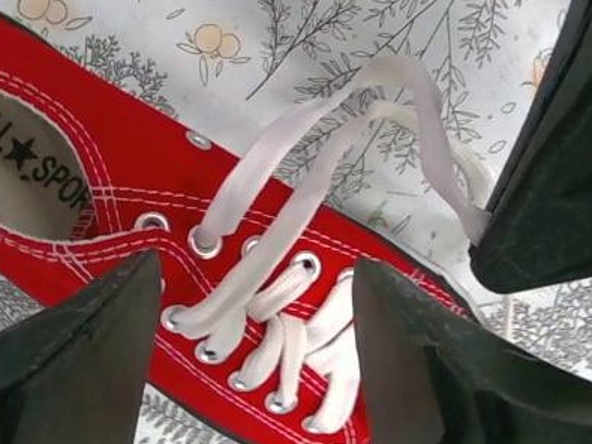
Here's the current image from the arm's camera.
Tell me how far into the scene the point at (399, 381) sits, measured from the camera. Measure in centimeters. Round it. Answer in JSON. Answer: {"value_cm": 10}
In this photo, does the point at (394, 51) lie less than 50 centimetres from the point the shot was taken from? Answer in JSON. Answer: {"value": true}
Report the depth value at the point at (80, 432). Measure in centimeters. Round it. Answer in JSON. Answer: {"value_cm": 9}
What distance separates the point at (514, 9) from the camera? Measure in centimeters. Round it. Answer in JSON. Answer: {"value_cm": 25}
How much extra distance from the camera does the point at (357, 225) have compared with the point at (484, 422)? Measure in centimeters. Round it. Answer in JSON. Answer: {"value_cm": 15}
